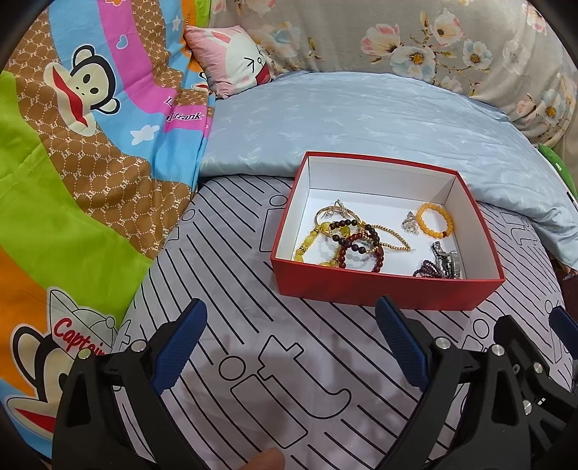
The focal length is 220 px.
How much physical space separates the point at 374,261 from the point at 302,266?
0.350ft

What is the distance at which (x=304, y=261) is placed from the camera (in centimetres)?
24.7

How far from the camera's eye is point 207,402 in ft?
0.49

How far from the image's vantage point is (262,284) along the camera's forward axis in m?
0.23

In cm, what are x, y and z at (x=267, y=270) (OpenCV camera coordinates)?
(-2.3, 4.0, 24.4)

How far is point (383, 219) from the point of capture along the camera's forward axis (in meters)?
0.28

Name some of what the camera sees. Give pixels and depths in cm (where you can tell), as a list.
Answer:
- light blue pillow (361, 119): 43.5 cm
- red box (383, 287): 16.9 cm
- thin gold chain (392, 240)
- colourful monkey-print quilt (72, 152)
- silver charm (410, 221): 27.0 cm
- dark purple bead bracelet (428, 269)

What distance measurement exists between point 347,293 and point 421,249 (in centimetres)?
12.7

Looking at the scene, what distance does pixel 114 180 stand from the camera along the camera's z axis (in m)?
0.26

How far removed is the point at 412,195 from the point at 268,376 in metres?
0.30

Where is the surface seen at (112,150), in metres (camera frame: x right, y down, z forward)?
(-0.301, -0.143, 0.269)

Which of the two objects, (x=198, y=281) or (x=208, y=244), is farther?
(x=208, y=244)

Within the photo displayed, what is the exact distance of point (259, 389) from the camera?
160mm

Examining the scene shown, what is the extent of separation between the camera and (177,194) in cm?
33.7

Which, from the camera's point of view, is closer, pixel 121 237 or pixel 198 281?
pixel 198 281

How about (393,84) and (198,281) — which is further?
(393,84)

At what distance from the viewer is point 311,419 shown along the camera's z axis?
138mm

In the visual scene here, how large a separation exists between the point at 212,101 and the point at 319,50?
0.56m
